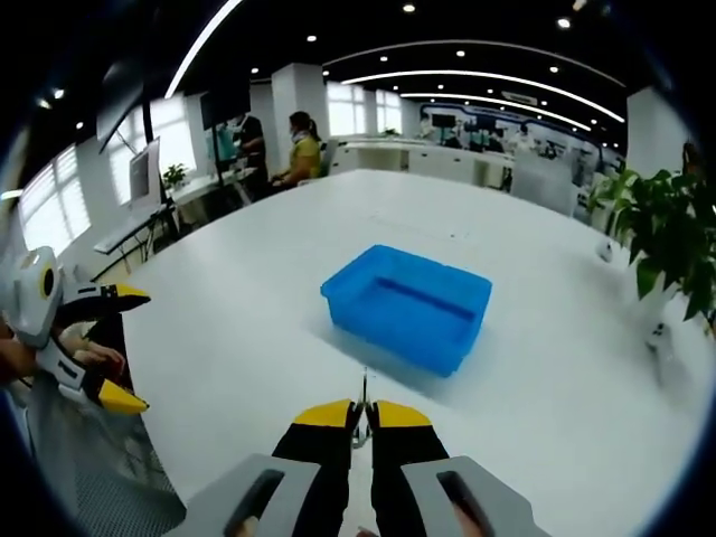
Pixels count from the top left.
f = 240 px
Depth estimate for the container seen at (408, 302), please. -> ~30.3 cm
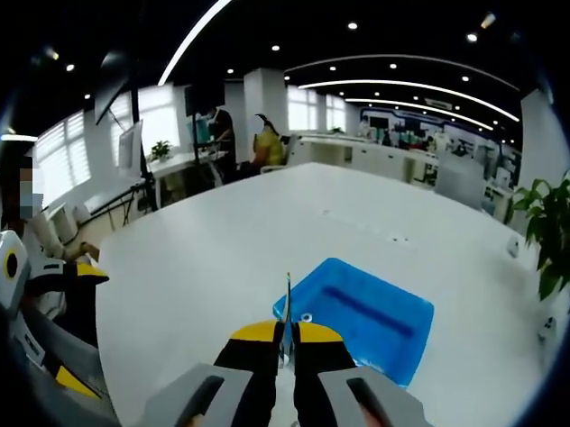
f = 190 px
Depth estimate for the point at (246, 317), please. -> ~23.0 cm
